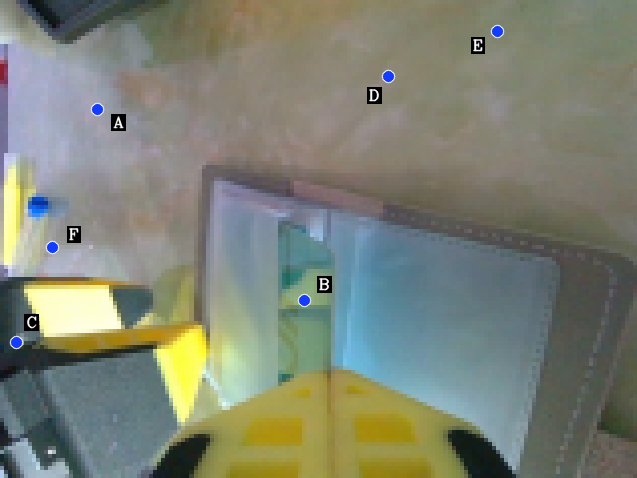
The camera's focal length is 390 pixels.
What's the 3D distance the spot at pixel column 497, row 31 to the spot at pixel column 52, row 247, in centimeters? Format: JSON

{"answer_cm": 40.6}

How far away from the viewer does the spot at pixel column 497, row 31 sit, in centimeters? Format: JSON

{"answer_cm": 9.9}

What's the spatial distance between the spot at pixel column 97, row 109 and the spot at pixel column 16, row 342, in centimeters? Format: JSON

{"answer_cm": 17.2}

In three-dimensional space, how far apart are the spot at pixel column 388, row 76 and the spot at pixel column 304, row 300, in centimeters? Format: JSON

{"answer_cm": 7.5}

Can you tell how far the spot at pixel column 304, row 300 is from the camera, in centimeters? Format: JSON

{"answer_cm": 12.5}

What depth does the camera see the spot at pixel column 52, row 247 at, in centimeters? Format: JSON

{"answer_cm": 36.4}

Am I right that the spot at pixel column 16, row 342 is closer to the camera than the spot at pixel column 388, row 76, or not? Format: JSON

{"answer": false}

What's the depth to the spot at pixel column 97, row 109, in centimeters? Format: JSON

{"answer_cm": 28.0}

